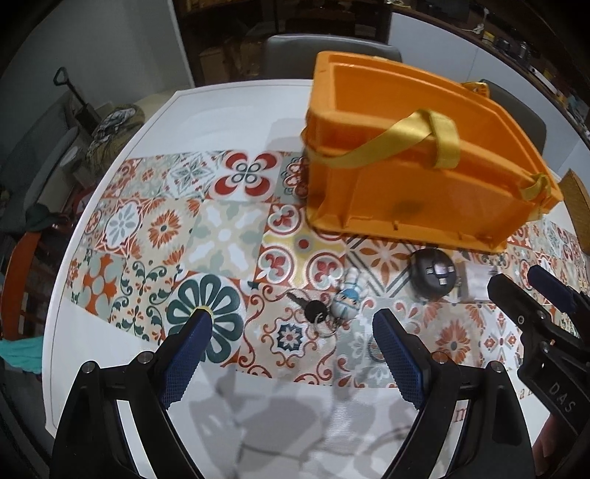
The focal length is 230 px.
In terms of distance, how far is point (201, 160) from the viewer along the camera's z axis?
0.317 meters

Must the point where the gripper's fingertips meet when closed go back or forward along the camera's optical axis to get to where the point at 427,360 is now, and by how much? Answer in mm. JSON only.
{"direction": "back", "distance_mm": 63}

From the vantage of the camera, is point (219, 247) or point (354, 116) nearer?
point (354, 116)

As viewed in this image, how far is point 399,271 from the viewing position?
0.228 meters

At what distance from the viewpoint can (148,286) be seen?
0.230 m

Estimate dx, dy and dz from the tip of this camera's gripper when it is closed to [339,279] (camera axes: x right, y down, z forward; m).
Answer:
(0.049, -0.005, 0.097)

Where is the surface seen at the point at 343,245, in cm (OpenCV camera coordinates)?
(5.6, -0.6, 24.4)

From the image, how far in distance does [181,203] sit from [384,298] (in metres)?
0.279

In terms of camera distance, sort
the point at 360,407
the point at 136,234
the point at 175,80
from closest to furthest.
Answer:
the point at 360,407 < the point at 136,234 < the point at 175,80

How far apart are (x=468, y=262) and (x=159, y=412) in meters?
0.302

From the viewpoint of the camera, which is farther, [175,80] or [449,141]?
[175,80]

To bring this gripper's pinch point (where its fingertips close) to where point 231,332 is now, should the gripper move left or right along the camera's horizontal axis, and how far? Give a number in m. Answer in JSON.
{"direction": "left", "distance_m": 0.060}

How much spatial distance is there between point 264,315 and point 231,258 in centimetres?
7.2

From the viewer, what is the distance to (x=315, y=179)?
0.224 m

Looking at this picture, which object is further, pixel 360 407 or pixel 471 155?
pixel 360 407

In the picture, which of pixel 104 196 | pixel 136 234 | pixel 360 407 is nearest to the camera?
pixel 360 407

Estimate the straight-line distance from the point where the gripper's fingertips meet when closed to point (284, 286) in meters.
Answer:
0.096

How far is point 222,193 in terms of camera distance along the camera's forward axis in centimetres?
28.3

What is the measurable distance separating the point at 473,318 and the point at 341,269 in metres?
0.178

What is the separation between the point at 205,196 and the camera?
11.11 inches

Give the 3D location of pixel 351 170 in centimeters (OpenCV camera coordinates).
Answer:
(4.6, -6.2, 16.4)

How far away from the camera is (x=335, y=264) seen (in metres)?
0.236

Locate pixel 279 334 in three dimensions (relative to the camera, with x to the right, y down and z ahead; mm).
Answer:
(-12, 80, 207)

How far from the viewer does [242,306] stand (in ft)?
0.719

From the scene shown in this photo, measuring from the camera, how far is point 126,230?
10.52 inches

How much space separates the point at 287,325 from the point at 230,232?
4.88 inches

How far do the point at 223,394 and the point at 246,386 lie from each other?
0.026 m
